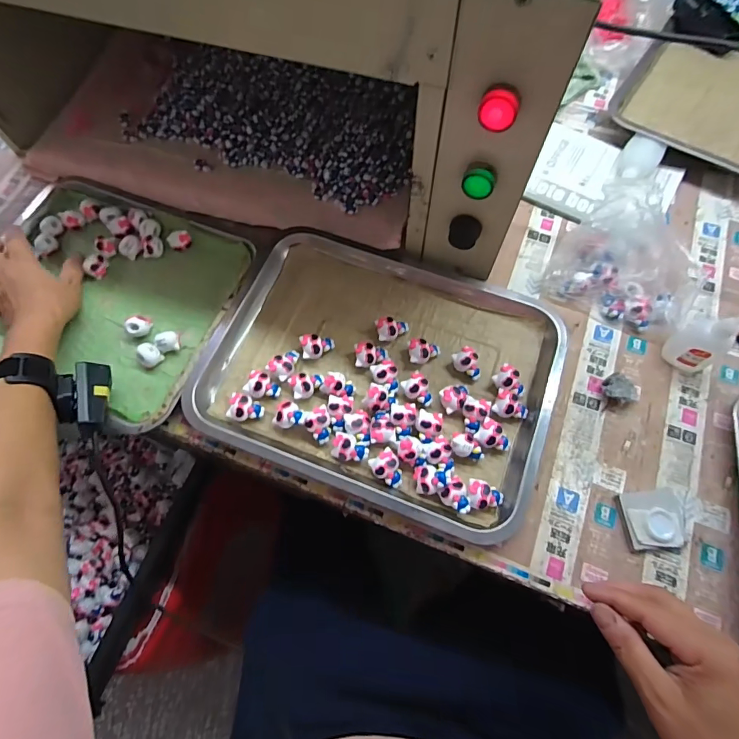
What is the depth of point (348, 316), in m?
0.434
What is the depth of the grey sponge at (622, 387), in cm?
44.8
